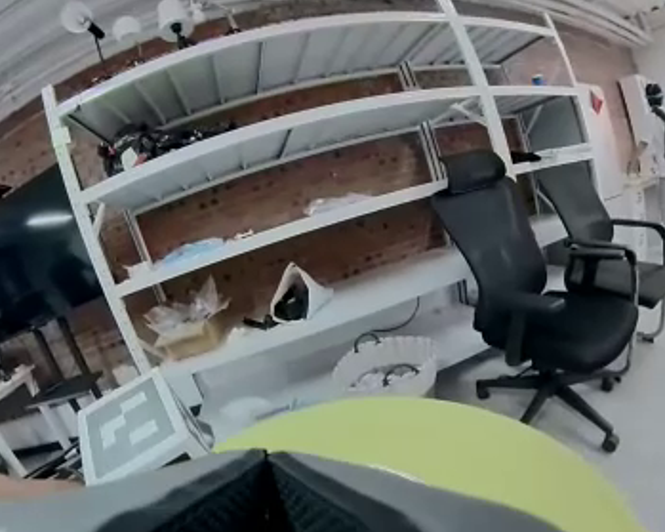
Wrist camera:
Input: Less than 210 centimeters between the lens and point [153, 157]?
Output: yes
Input: If I'm looking through this camera, how far away is point [86, 271] in cm?
Output: 109.1
Input: If you measured from the camera, would point [166, 81] or point [393, 140] be closer?
Output: point [166, 81]
Input: I need to know: is point [359, 445] nearer the camera than point [340, 111] is?
Output: yes
Input: distance camera point [458, 195]
[cm]
Output: 127.4
Input: Find the distance between point [166, 81] and point [153, 157]. [cm]
Output: 41.6
Input: Point [359, 445] and point [340, 111]: distance in cm?
Output: 122.5
